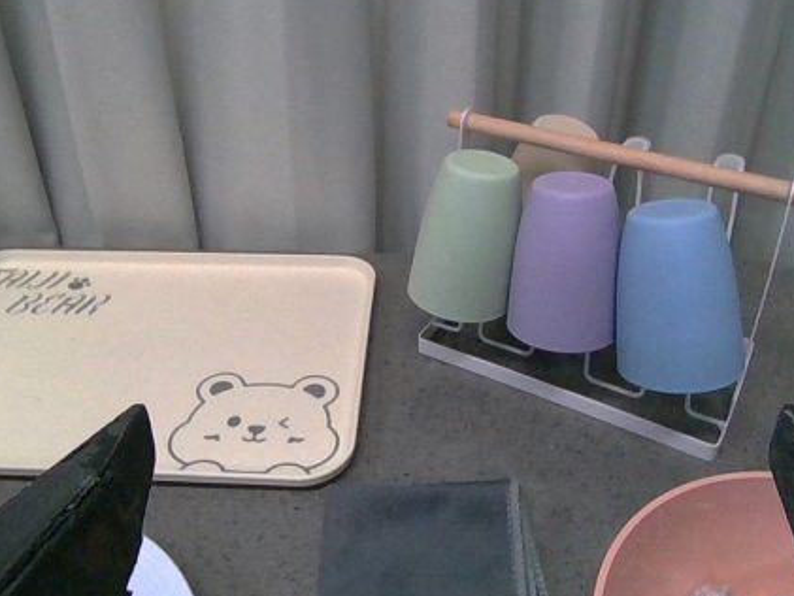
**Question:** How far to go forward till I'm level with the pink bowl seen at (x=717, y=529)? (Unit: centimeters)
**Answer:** around 16.9 cm

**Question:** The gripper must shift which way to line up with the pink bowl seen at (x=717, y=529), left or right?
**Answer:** right

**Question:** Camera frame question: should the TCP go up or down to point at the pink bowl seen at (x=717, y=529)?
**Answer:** down

